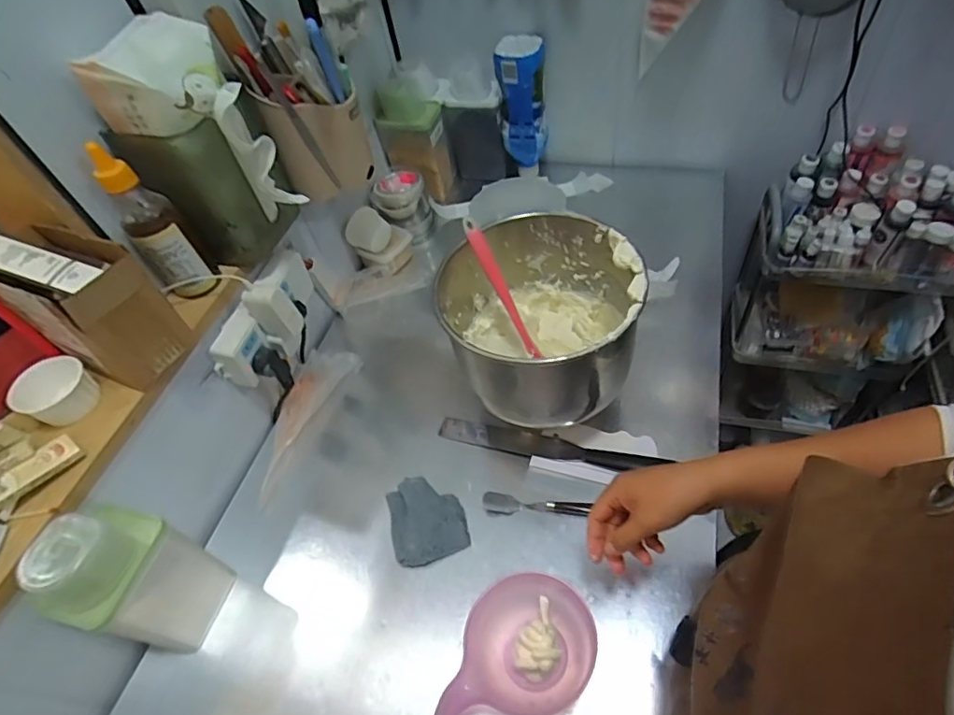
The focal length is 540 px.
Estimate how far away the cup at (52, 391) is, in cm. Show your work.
Edge pixels: (6, 393), (100, 393)
Actual size ≈ 9.1 cm
Size in pixels = 100 - 6 = 94 px
Depth = focal length × actual size / size in pixels = 540 × 9.1 / 94 = 52.3 cm
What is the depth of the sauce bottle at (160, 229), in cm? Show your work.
Edge pixels: (93, 141), (198, 297)
Actual size ≈ 20.3 cm
Size in pixels = √((198 - 93)² + (297 - 141)²) = 188 px
Depth = focal length × actual size / size in pixels = 540 × 20.3 / 188 = 58.3 cm
